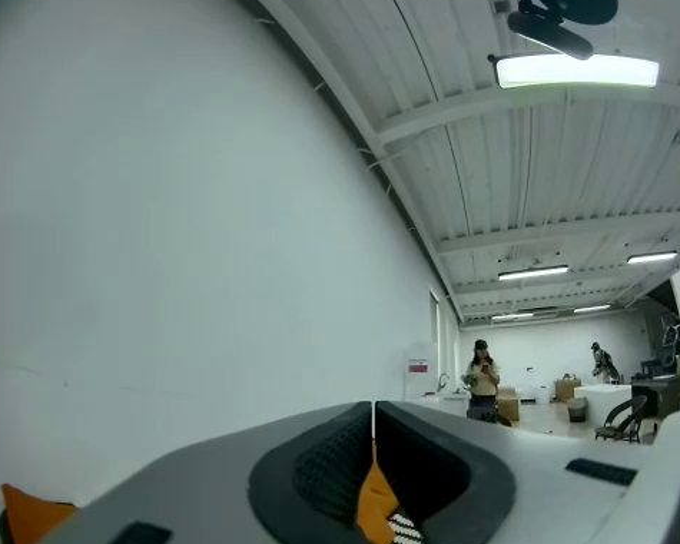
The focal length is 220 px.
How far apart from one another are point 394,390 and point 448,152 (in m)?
2.044

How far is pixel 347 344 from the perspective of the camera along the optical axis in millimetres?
1069

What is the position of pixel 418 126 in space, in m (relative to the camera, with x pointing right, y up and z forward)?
(0.529, 1.062, 1.358)

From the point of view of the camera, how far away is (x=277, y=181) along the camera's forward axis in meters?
0.904

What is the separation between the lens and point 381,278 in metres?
1.599

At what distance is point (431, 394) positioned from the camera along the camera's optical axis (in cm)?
140.1

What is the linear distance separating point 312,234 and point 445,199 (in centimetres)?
180.8

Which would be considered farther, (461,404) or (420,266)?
(420,266)

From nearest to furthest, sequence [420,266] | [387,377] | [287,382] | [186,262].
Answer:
[186,262] → [287,382] → [387,377] → [420,266]

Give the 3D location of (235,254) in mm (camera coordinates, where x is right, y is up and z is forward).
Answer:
(-339, 62, 685)

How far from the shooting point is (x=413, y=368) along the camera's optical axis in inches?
60.01

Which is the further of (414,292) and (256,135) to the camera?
(414,292)

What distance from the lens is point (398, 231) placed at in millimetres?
2183

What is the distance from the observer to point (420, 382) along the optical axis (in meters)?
1.440

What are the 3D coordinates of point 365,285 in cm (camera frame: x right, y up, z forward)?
(16.2, -8.5, 136.0)

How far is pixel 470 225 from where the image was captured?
243.0 cm

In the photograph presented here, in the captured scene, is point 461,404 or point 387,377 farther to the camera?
point 461,404

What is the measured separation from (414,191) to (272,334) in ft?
6.726

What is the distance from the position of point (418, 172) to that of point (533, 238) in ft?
5.697

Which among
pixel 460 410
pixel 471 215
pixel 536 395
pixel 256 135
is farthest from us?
pixel 536 395

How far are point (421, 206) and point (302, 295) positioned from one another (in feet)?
6.495

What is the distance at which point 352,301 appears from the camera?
1197 mm

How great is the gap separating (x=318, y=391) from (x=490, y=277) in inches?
155.66
